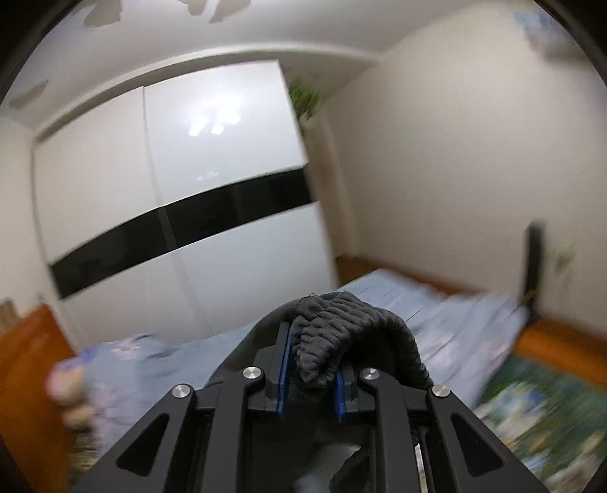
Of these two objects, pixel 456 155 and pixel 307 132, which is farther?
pixel 307 132

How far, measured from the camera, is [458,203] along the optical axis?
1386 millimetres

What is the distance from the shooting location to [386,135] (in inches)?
67.05

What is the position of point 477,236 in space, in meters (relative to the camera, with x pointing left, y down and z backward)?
(-1.208, -0.206, -1.329)

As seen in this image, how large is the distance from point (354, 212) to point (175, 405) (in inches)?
101.04

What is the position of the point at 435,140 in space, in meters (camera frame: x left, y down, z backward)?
(-0.932, -0.908, -1.332)

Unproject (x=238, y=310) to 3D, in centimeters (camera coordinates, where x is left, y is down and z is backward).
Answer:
(42.3, 28.1, -140.5)

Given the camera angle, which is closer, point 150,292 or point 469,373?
point 469,373

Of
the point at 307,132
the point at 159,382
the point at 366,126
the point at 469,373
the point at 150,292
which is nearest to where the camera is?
the point at 469,373

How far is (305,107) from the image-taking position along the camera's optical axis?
141.2cm

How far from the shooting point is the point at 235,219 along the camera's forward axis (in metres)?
1.32

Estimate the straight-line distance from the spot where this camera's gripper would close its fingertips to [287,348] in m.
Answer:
0.04

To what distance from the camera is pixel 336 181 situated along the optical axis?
8.441ft

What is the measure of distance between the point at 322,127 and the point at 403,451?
112.16 inches

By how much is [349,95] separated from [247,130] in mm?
1300

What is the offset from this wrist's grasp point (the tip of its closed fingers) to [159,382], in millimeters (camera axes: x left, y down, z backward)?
(629, 466, -635)

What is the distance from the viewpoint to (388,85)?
4.681 ft

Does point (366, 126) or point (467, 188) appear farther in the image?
point (366, 126)

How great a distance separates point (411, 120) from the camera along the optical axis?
142.1 cm

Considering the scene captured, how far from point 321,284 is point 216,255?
2.461ft

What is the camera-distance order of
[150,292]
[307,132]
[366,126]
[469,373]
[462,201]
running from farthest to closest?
[307,132], [366,126], [462,201], [150,292], [469,373]

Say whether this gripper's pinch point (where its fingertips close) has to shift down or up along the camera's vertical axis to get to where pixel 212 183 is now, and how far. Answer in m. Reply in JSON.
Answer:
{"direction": "up", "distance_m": 0.509}

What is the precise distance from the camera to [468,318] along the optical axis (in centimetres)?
71.2

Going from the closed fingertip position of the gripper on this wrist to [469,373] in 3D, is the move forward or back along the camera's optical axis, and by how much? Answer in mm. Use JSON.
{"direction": "forward", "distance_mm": 404}

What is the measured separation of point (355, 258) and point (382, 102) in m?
1.74

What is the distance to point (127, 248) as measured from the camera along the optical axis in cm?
104.1

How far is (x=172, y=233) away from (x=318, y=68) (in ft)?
5.94
